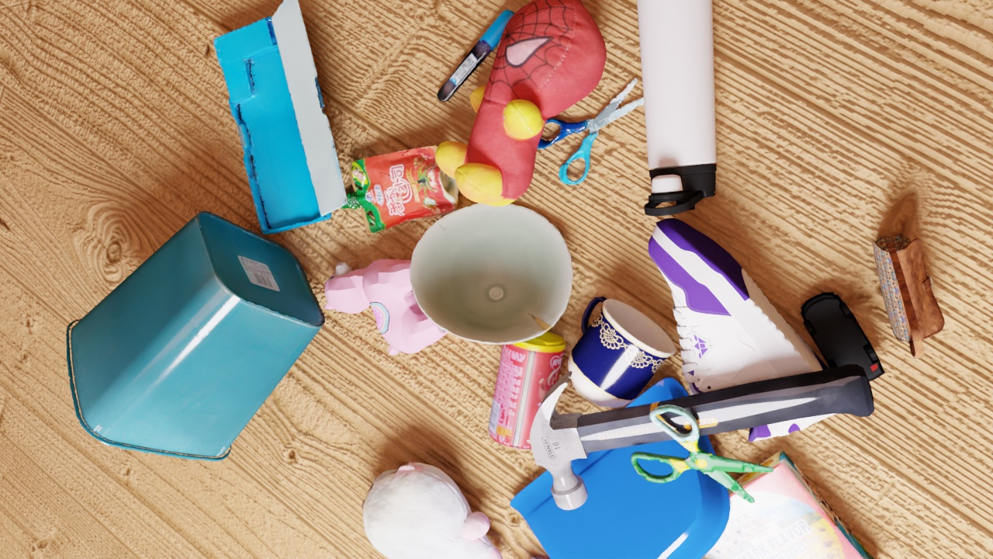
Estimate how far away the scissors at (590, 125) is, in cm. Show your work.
Opposite edges: (636, 80), (560, 180)
Physical size across the line of sight ≈ 13.1 cm
Size in pixels = √((636 − 560)² + (180 − 80)²) = 126 px
Focal length ≈ 710 px
Depth = focal length × physical size ÷ size in pixels = 710 × 13.1 ÷ 126 = 73.8 cm
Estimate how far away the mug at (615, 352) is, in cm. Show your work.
Opposite edges: (644, 314), (576, 391)
Physical size across the line of sight ≈ 10.6 cm
Size in pixels = √((644 − 576)² + (391 − 314)²) = 103 px
Depth = focal length × physical size ÷ size in pixels = 710 × 10.6 ÷ 103 = 73.1 cm
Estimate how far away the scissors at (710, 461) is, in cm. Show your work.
Opposite edges: (651, 420), (772, 468)
Physical size across the line of sight ≈ 11.8 cm
Size in pixels = √((772 − 651)² + (468 − 420)²) = 130 px
Depth = focal length × physical size ÷ size in pixels = 710 × 11.8 ÷ 130 = 64.4 cm
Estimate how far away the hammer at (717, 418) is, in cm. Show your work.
Opposite edges: (539, 465), (856, 365)
Physical size across the line of sight ≈ 31.1 cm
Size in pixels = √((856 − 539)² + (465 − 365)²) = 332 px
Depth = focal length × physical size ÷ size in pixels = 710 × 31.1 ÷ 332 = 66.5 cm
